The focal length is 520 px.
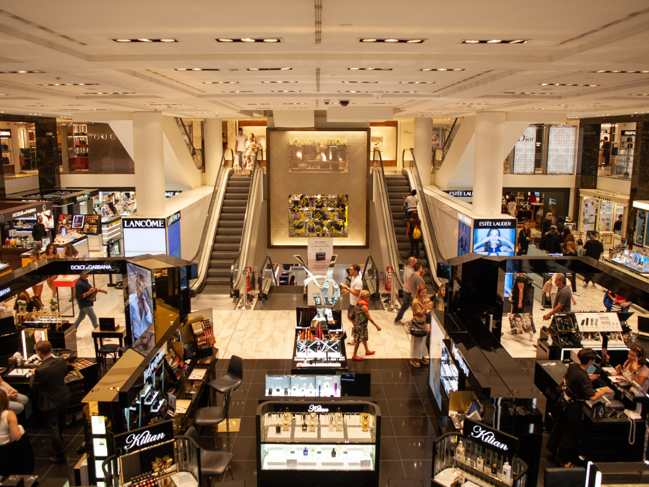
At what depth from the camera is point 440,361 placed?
23.3 ft

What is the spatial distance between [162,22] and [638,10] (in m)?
2.90

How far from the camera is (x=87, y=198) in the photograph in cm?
2001

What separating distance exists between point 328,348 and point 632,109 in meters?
9.55

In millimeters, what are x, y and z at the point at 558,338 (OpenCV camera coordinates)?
(3635, 1479, 8013)

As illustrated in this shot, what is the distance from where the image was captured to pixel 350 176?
1864 cm

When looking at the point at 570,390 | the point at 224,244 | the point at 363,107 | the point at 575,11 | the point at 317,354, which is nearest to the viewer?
the point at 575,11

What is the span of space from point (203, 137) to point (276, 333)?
39.5ft

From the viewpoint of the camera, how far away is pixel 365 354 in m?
9.03

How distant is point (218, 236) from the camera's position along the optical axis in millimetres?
15431

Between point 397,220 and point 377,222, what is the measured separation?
3.25 feet

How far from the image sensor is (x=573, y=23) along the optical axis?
3.35 metres

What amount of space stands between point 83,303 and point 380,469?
6.46 m

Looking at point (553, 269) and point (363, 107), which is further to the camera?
point (363, 107)

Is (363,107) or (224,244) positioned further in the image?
(224,244)

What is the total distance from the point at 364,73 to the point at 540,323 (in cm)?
761

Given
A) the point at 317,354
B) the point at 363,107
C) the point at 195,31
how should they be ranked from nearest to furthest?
the point at 195,31 < the point at 317,354 < the point at 363,107

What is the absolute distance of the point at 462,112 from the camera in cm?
1330

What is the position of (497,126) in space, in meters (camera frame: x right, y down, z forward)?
(4.06, -2.74, 12.14)

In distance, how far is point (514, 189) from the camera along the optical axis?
68.6 feet

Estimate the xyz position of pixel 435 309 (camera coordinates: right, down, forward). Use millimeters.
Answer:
(1872, 1110, 8753)

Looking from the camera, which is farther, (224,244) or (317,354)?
(224,244)

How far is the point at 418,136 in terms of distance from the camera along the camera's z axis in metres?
18.3
